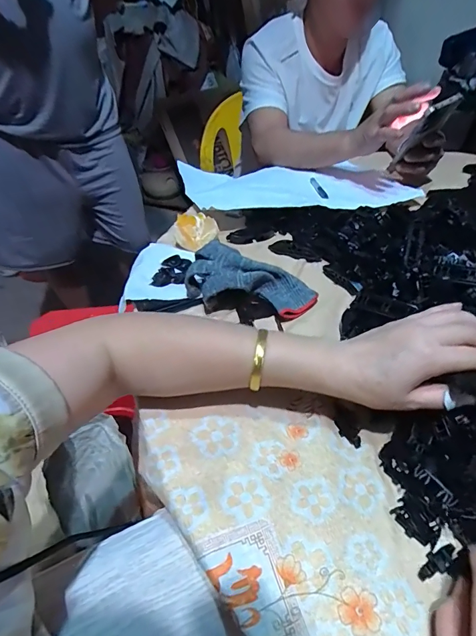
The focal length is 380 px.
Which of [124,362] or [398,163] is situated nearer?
[124,362]

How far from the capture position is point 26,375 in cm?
24.8

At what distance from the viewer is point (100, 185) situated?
108.7cm

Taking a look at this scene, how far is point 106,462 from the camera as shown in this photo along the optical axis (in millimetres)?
707

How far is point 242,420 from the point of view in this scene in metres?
0.360

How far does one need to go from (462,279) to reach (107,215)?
102.2cm

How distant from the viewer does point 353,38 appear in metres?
0.937

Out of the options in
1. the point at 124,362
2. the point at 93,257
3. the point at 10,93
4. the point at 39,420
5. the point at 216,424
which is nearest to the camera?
the point at 39,420

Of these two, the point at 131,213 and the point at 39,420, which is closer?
the point at 39,420

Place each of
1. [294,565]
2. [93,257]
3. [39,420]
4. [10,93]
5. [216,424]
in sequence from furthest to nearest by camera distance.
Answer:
[93,257], [10,93], [216,424], [294,565], [39,420]

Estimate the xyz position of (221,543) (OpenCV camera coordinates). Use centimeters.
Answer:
(-1.2, 16.6, 28.0)

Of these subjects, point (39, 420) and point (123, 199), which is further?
point (123, 199)

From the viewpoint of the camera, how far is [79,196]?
1097 mm

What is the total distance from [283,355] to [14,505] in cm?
20.9

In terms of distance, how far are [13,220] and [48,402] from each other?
1139 mm

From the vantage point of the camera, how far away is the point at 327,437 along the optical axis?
0.345m

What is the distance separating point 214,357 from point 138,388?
0.071 metres

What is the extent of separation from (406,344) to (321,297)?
0.703 ft

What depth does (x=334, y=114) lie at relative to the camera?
106.1cm

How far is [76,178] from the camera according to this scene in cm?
103.3

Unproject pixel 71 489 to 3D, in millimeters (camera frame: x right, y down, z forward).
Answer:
(-307, 316, 703)

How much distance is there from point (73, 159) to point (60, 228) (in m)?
0.258

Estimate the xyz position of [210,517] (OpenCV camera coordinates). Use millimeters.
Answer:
(-21, 153, 292)
